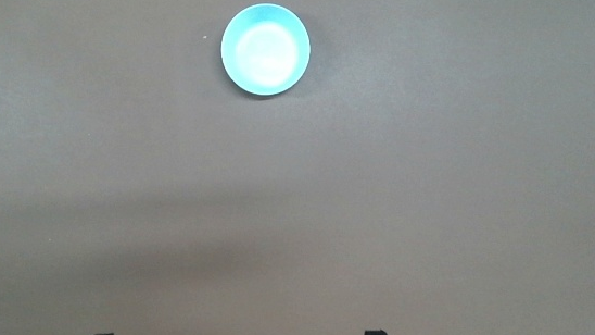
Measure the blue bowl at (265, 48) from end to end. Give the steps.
Actual size ~ 12.7 cm
Opposite edges: (266, 3), (266, 96)
Size in pixels = 96 - 3 = 93 px
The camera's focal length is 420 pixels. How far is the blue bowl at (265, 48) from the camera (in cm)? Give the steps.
Distance from the camera = focal length * actual size / size in pixels = 420 * 12.7 / 93 = 57.4 cm
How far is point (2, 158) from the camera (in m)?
0.633
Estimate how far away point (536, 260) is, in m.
0.637
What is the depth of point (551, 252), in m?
0.635
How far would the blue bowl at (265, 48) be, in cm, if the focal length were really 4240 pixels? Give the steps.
Distance from the camera = focal length * actual size / size in pixels = 4240 * 12.7 / 93 = 579.0 cm
